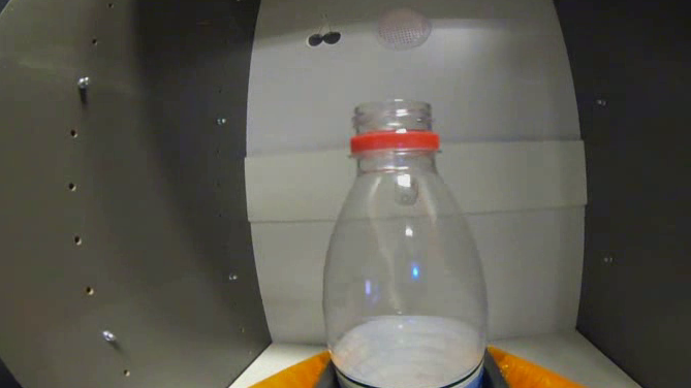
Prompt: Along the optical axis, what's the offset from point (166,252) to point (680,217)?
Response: -3.4 in

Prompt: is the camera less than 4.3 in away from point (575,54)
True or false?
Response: False

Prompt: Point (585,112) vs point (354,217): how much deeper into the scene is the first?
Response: 5.7 in

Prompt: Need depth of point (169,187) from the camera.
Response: 8.9 in

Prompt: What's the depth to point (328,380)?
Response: 4.4 in

